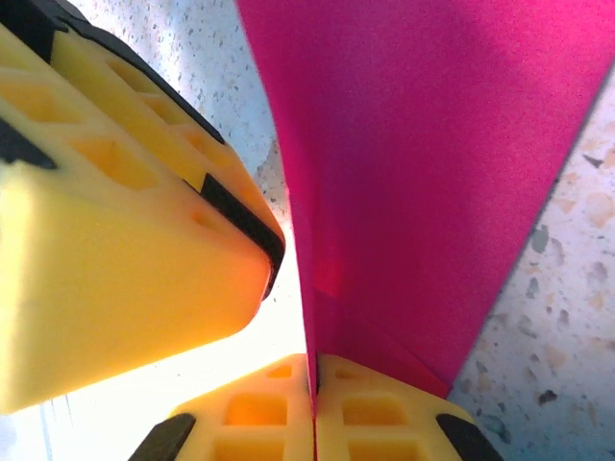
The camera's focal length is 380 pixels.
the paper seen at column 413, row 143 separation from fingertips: 6 cm
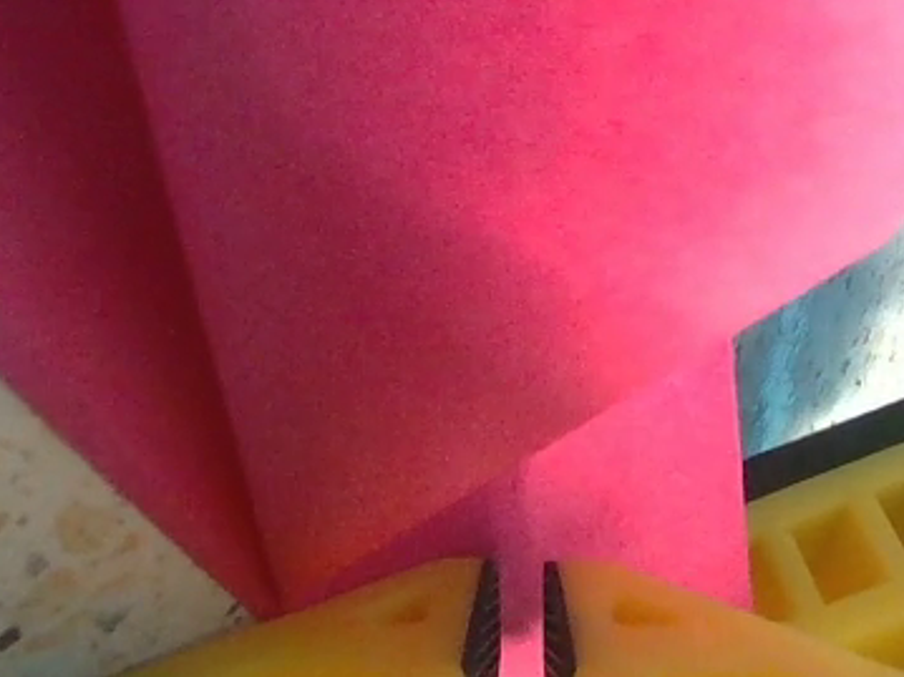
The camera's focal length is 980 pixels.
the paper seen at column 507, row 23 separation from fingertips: 5 cm
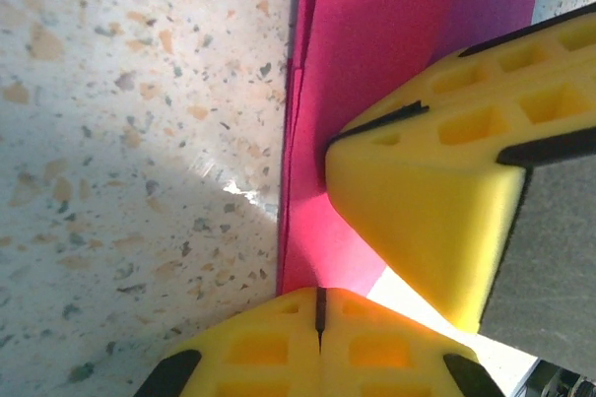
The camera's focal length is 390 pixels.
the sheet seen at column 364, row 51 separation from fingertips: 6 cm
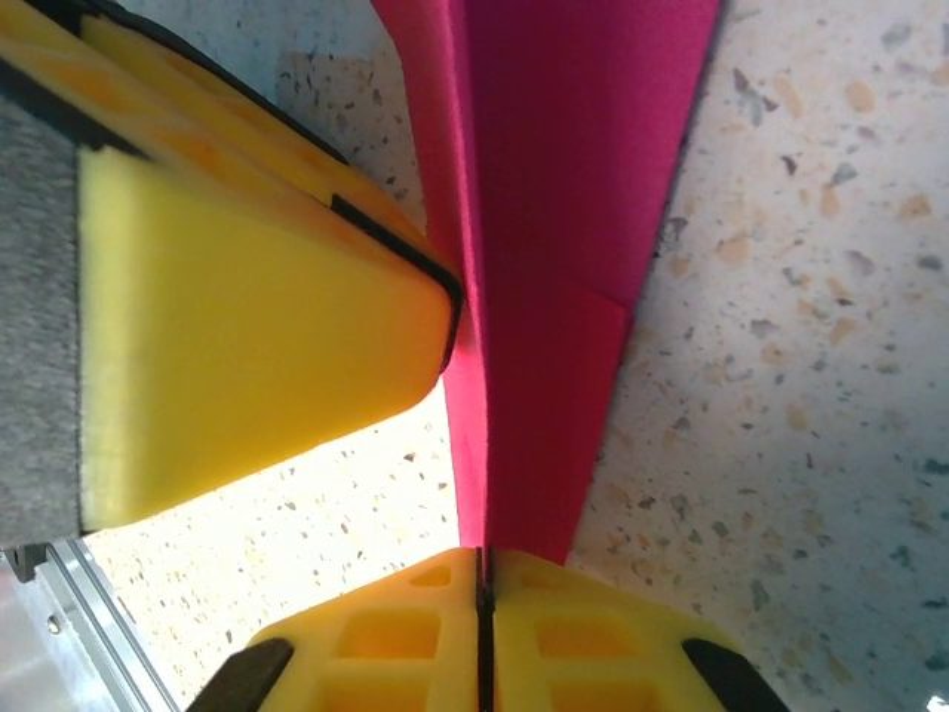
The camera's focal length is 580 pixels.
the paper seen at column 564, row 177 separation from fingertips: 6 cm
